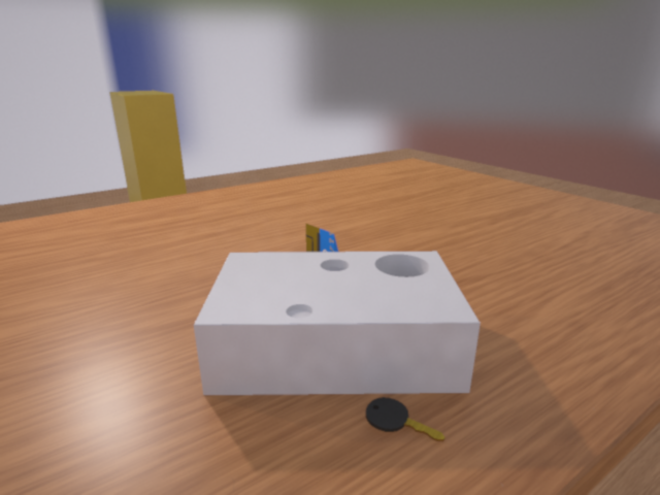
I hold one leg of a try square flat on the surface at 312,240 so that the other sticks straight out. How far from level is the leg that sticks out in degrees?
0

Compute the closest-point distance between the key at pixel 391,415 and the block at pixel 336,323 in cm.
0.7

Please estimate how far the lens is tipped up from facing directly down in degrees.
67

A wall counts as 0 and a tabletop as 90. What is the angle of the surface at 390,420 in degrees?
90

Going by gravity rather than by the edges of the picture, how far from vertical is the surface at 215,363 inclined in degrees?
0

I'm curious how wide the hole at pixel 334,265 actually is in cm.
2.4

